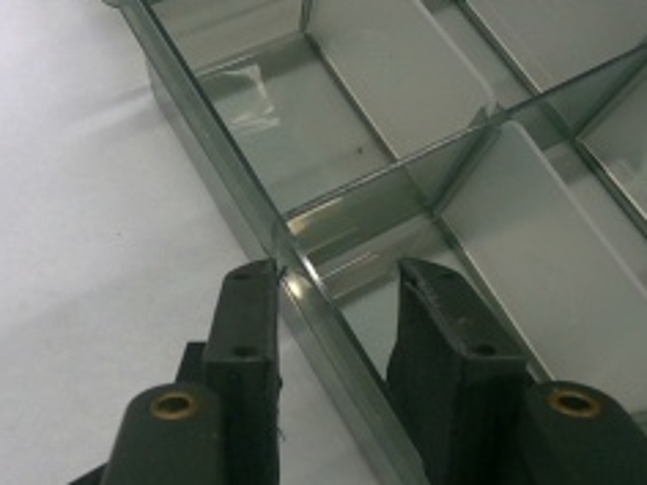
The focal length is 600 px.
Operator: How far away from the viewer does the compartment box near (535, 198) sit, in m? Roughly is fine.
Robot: Estimated at 0.12 meters.
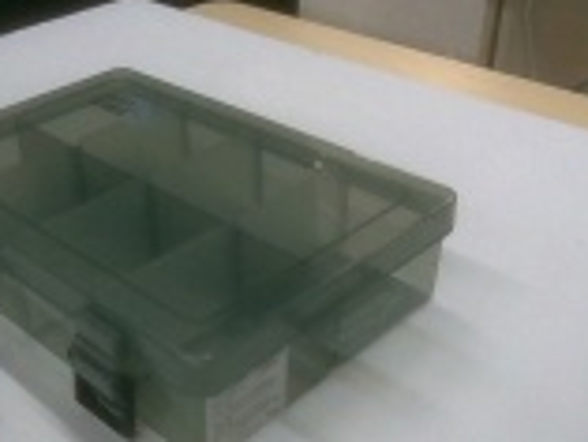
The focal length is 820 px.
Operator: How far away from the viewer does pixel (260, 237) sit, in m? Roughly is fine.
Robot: Estimated at 0.28 meters.
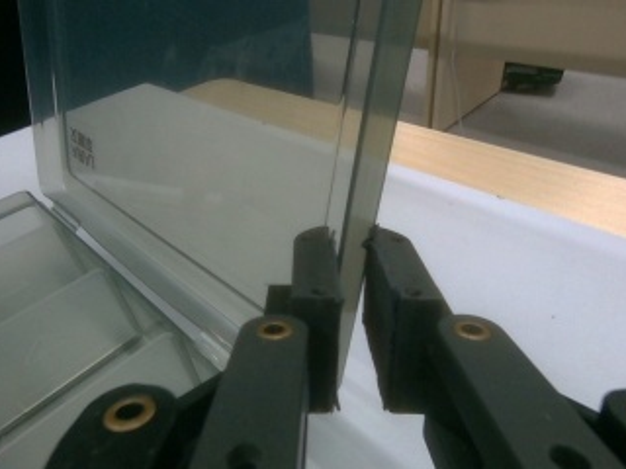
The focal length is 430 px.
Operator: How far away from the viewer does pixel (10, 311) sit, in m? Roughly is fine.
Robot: Estimated at 0.18 meters.
